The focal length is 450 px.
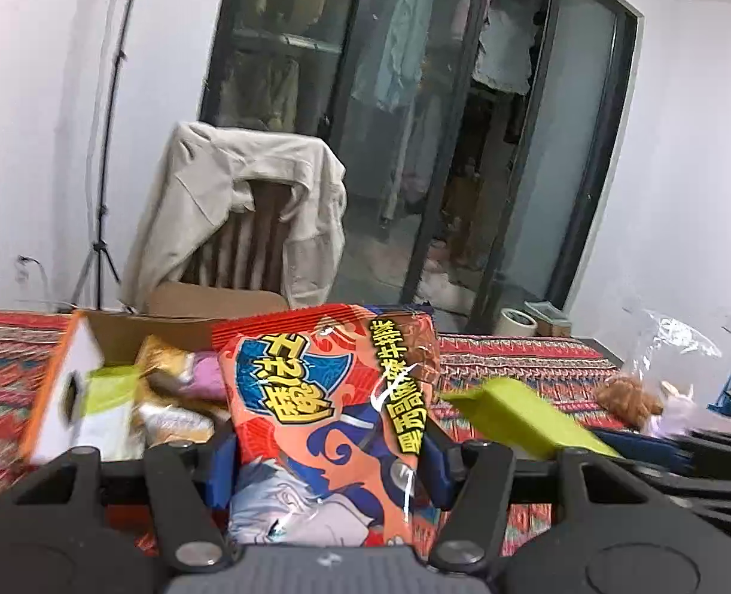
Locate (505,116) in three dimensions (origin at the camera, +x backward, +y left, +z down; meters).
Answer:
(-3.052, -1.061, -1.352)

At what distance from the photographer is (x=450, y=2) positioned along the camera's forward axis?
1.855m

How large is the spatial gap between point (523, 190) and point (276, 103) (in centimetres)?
138.9

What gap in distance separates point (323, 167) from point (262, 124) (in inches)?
33.69

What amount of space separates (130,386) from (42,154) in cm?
146.7

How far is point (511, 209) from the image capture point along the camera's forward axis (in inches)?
93.46

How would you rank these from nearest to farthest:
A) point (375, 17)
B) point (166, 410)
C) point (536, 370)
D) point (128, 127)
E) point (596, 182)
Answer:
point (166, 410) < point (536, 370) < point (128, 127) < point (375, 17) < point (596, 182)

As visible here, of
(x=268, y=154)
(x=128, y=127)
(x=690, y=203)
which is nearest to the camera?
(x=268, y=154)

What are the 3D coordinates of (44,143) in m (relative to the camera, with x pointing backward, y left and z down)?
(-1.271, 1.171, -0.589)

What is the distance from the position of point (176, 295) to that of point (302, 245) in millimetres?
371

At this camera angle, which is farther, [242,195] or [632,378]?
[242,195]

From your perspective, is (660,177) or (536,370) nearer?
(536,370)

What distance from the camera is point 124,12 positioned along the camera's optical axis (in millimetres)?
1145

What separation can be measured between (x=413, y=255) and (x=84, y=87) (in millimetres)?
1721

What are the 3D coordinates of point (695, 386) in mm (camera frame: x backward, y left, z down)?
(-508, -481, 122)

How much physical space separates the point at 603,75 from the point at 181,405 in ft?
9.269

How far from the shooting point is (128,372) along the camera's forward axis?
0.378 m

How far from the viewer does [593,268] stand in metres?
2.599

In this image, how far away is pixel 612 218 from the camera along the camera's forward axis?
2476 millimetres

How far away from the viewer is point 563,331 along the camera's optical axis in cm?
228.2

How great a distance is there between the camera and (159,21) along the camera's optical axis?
134.4 cm

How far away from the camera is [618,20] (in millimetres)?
2055

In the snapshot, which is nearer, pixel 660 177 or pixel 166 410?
pixel 166 410
